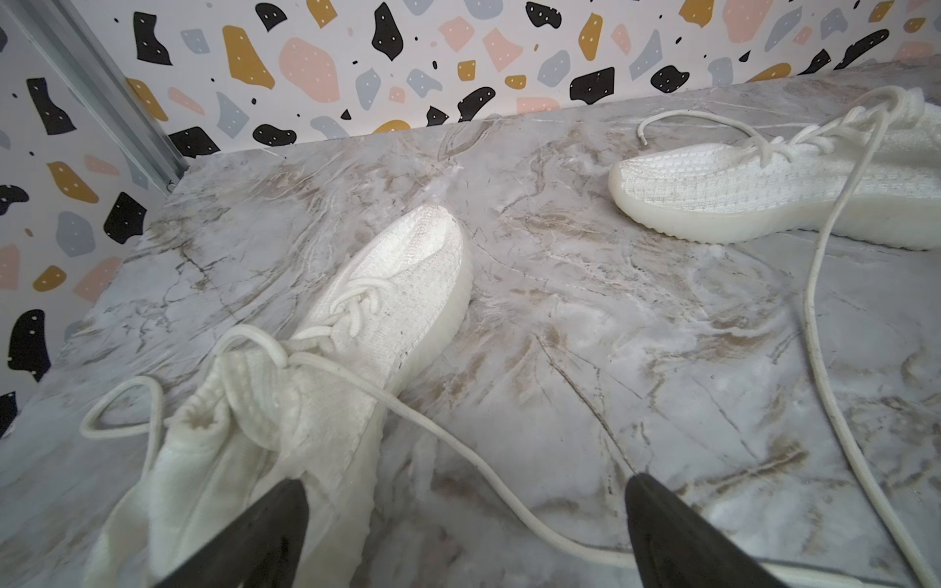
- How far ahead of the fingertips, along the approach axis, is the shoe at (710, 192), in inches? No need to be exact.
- around 7 inches
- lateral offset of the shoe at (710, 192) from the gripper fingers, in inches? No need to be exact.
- right 7 inches
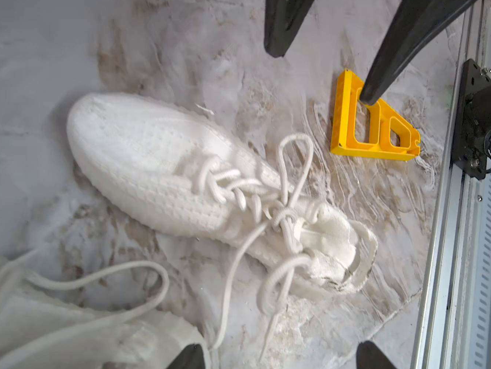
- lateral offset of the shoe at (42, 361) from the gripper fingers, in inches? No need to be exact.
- left 4 inches
